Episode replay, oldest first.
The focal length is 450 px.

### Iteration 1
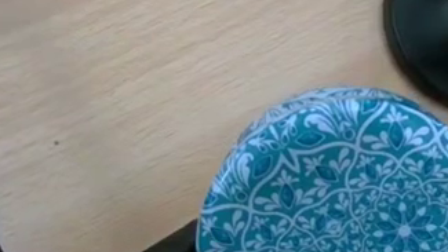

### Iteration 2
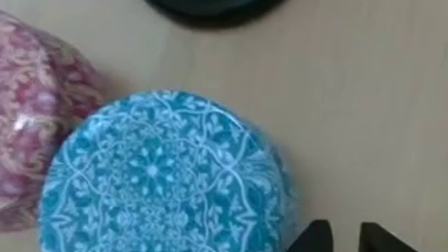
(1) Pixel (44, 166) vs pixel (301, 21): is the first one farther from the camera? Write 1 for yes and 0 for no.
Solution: 0
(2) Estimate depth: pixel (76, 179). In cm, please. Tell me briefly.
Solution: 10.6 centimeters, roughly.
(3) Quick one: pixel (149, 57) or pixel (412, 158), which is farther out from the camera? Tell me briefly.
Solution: Farther: pixel (149, 57)
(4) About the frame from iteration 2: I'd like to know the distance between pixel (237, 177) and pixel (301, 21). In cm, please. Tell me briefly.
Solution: Straight line: 7.0 centimeters.
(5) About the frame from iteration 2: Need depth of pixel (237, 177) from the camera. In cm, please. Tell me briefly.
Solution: Roughly 9.5 centimeters.
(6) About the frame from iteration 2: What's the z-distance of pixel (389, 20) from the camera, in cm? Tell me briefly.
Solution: Approximately 13.5 centimeters.
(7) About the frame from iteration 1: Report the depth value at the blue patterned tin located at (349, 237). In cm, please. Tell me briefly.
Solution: Somewhere near 7.7 centimeters.
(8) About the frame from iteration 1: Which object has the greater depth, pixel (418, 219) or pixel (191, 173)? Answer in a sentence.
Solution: Pixel (191, 173) is the farther one.
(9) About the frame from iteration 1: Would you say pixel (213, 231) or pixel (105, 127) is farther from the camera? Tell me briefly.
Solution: pixel (105, 127)
